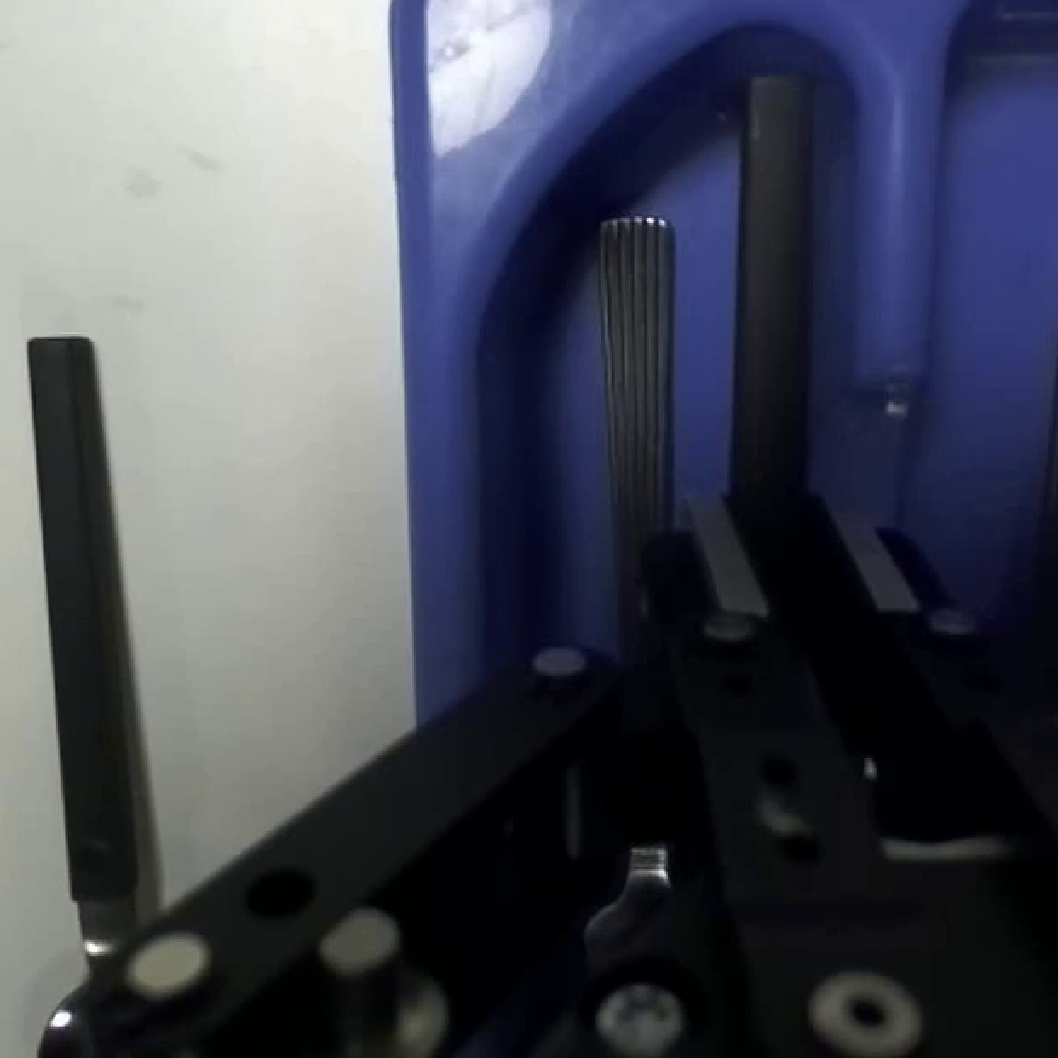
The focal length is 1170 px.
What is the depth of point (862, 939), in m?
0.076
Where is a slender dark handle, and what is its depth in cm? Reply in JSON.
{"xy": [63, 365], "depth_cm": 22.0}
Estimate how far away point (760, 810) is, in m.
0.090
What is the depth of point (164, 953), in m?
0.083
